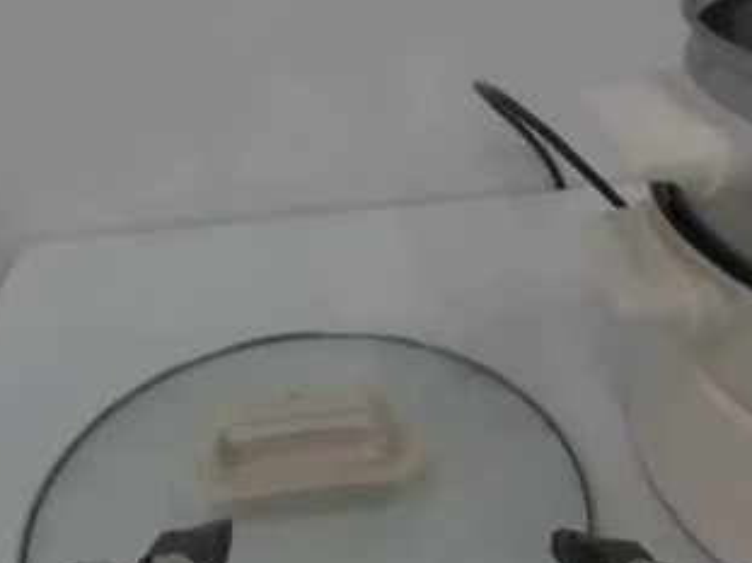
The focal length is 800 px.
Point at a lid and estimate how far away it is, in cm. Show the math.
Pixel: (400, 498)
Endpoints: (43, 501), (576, 460)
Span in the image = sqrt((576 - 43)^2 + (501 - 460)^2) = 535 px
Real span: about 27.2 cm
Distance from the camera = focal length * real span / span in the image = 800 * 27.2 / 535 = 40.7 cm
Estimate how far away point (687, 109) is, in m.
0.28
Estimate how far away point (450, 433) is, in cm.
42.4
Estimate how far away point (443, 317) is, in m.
0.51
